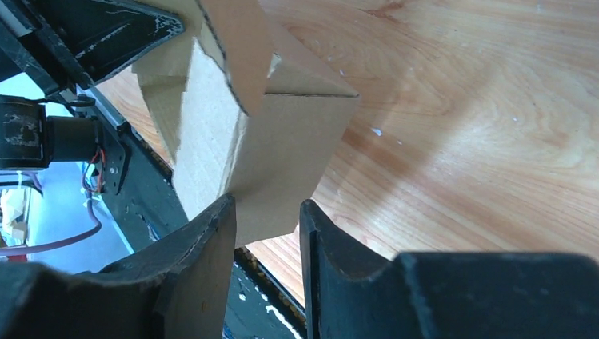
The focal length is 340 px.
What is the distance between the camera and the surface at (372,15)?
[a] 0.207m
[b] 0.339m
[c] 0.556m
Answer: a
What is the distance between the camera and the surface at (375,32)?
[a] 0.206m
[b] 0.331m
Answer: a
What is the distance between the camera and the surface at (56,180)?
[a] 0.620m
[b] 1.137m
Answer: a
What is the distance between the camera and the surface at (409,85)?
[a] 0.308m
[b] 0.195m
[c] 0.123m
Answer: b
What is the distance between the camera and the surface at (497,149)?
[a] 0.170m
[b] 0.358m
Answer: a
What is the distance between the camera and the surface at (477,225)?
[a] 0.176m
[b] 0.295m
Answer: a
